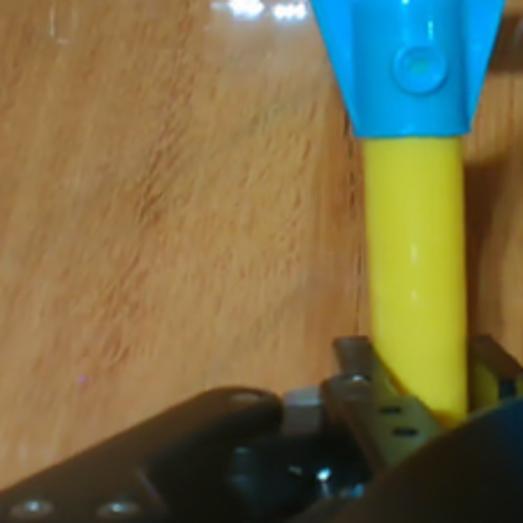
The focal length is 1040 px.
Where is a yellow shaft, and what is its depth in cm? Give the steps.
Pixel: (410, 165)
Endpoints: (370, 283), (463, 280)
Span in pixels = sqrt((463 - 370)^2 + (283 - 280)^2) = 93 px
Real span ≈ 1.5 cm
Depth = focal length * real span / span in pixels = 1040 * 1.5 / 93 = 16.8 cm
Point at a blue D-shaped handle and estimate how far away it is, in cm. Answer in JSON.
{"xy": [410, 21], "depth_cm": 16.2}
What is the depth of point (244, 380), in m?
0.33
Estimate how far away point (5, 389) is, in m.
0.34
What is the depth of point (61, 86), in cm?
37.5
